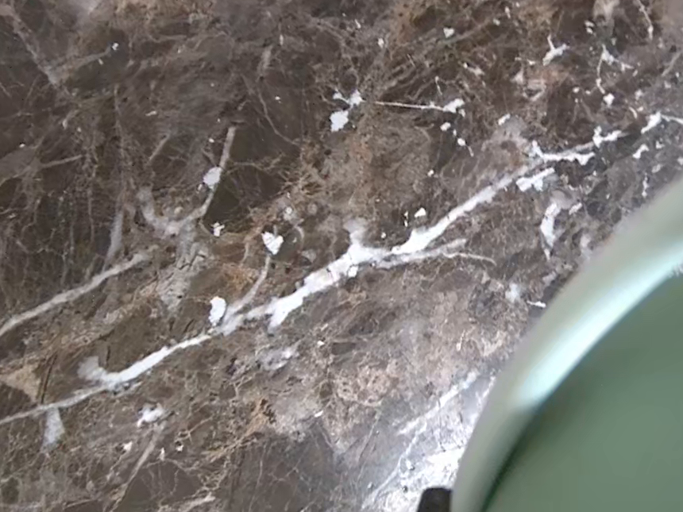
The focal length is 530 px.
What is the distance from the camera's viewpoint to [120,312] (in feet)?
0.92

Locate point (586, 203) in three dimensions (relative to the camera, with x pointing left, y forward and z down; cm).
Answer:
(-12.4, 25.0, -2.5)

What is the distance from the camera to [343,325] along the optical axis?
0.27 metres

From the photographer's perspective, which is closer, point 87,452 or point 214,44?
point 214,44

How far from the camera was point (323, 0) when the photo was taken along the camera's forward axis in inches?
10.18

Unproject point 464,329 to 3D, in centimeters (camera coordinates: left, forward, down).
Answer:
(-6.2, 26.2, 3.4)

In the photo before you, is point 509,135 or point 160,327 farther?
point 160,327

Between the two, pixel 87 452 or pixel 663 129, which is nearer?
pixel 663 129

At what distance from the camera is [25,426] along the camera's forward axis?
11.42 inches

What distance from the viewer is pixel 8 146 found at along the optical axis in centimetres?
28.1

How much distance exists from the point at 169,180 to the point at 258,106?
0.05 m

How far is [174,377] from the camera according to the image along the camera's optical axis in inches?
11.04

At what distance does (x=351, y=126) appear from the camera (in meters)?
0.26

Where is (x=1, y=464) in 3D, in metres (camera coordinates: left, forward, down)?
(0.146, 0.293, 0.086)

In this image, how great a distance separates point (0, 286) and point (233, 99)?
129 millimetres

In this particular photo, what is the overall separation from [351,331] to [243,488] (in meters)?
0.09

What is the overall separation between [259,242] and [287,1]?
10.8 cm

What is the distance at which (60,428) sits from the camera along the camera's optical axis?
0.29m

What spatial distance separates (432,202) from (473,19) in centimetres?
8.8

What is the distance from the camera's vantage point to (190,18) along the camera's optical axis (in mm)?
267

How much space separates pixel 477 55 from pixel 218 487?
9.08 inches
